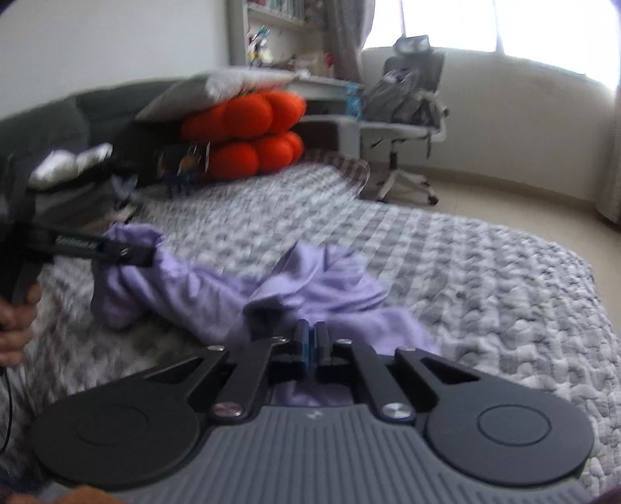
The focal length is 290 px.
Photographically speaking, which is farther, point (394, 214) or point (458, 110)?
point (458, 110)

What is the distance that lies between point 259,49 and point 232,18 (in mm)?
265

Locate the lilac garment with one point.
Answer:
(311, 287)

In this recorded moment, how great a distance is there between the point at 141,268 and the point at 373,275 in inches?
8.58

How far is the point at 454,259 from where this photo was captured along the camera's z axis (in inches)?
11.61

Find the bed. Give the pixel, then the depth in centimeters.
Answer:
[485,279], 25.4 centimeters

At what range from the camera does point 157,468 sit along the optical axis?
3.5 centimetres

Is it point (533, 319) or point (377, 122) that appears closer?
point (533, 319)

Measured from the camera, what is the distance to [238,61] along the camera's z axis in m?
1.293

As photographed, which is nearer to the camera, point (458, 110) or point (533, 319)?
point (533, 319)

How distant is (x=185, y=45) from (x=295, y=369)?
1572 mm

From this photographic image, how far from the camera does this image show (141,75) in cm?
91.4

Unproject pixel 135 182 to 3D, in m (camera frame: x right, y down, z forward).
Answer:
(-0.417, -0.179, 0.577)

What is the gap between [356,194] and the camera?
80.7 centimetres

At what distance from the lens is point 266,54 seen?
1353 mm

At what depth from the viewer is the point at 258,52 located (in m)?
1.310

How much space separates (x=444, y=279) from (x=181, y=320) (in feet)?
0.787

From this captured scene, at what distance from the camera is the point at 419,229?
1.207 feet

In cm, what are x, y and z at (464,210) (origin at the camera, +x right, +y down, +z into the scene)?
(89.0, -27.8, 151.4)
